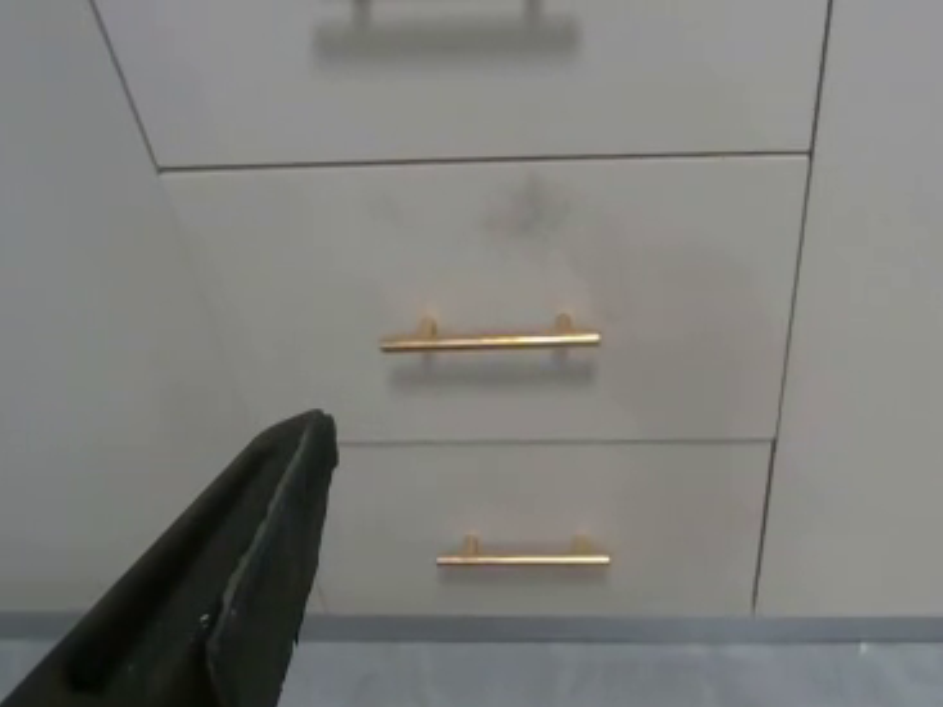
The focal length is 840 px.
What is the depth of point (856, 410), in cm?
64.5
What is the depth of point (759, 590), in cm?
79.7
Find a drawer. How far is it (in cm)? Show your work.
Pixel: (273, 80)
Edges: (127, 83), (815, 83)
Size in the image = 815 − 127 = 688 px
True size ≈ 40.2 cm
Distance from the camera = focal length × true size ÷ size in the image = 840 × 40.2 ÷ 688 = 49.1 cm
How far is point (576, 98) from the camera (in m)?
0.490
